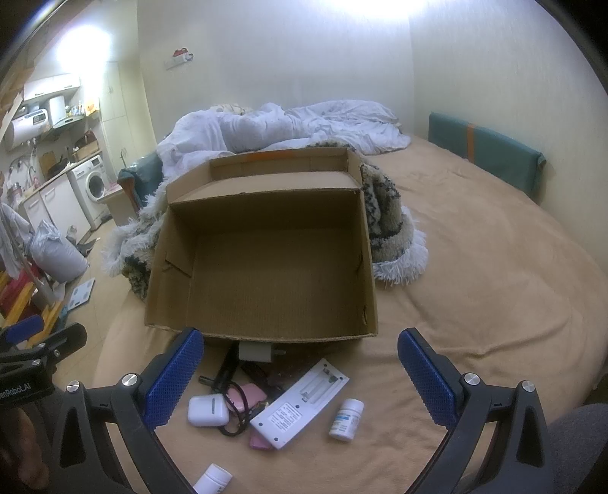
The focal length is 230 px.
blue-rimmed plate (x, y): Not in view
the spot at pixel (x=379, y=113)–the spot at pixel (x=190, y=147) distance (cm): 131.7
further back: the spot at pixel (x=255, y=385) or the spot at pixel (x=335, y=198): spot at pixel (x=335, y=198)
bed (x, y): (x=474, y=285)
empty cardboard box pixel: (x=265, y=266)
